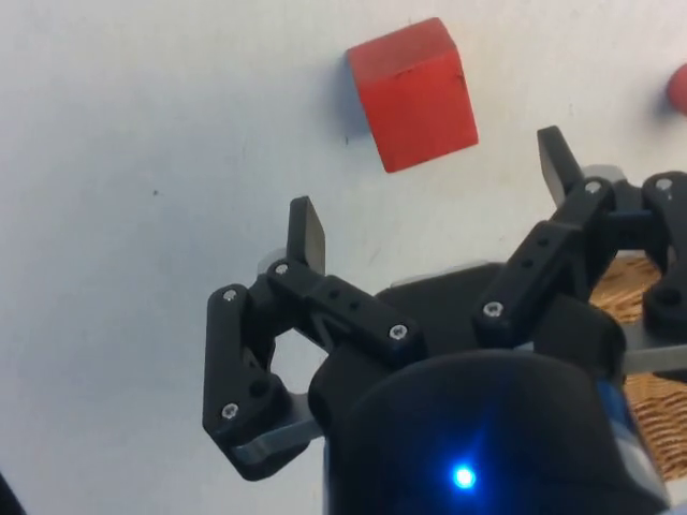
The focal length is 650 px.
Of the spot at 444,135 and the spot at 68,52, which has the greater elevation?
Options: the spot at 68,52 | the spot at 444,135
the spot at 444,135

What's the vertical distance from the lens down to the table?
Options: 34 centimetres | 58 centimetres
34 centimetres

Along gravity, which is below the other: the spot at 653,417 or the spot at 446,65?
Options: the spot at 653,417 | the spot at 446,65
the spot at 653,417

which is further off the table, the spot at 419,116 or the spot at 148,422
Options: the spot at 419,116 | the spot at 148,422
the spot at 419,116

